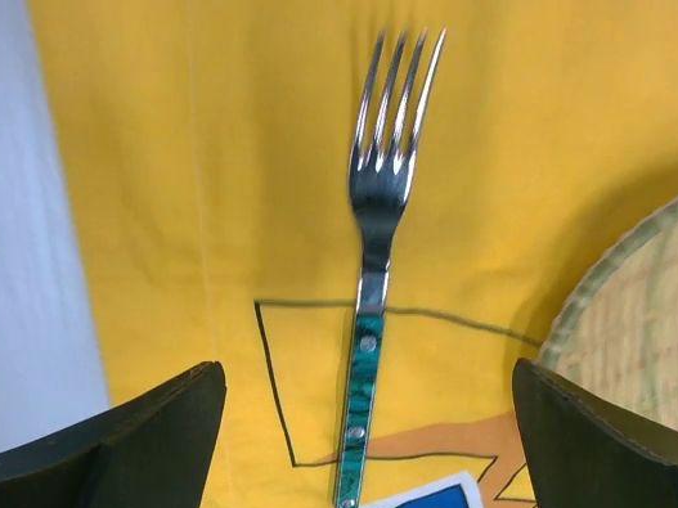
[request] Tell the distance of the fingers tips to the fork at (380,172).
[reply] Around 7.7 centimeters.
[request] For alignment with the cloth at (206,112), what lateral step should the arm take?
[reply] Left by 5.3 centimeters.
[request] gripper pushed 5 centimeters where it points... still short of the cloth at (206,112)?
[reply] Yes.
